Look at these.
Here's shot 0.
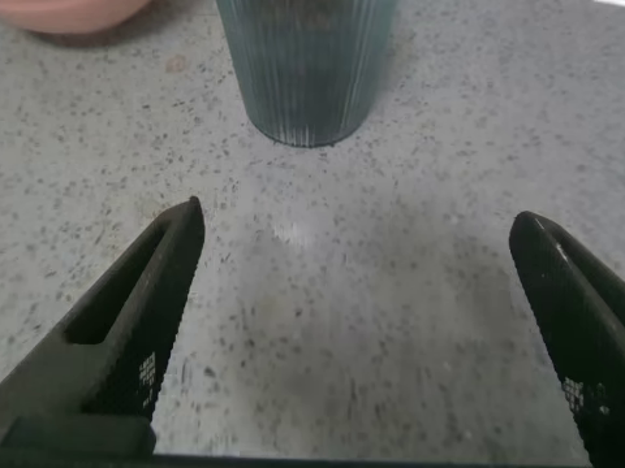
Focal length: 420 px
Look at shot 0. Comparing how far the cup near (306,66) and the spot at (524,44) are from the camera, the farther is the spot at (524,44).
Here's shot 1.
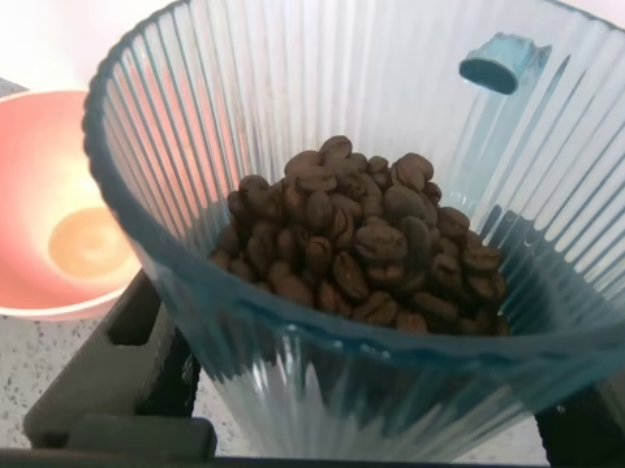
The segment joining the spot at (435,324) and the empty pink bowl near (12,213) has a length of 10.8 in.
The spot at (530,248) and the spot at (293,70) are 3.4 in apart.
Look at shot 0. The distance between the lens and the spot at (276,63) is 7.2 in.
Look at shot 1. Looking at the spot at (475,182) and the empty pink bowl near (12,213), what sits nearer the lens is the spot at (475,182).
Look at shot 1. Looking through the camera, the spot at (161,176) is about 3.8 in away.
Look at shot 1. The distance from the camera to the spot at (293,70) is 5.1 in.
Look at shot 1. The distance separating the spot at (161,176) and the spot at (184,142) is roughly 0.5 in.
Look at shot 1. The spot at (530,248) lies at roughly 4.7 in from the camera.
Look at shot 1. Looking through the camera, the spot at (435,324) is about 4.0 in away.
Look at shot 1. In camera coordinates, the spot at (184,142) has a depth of 4.1 in.
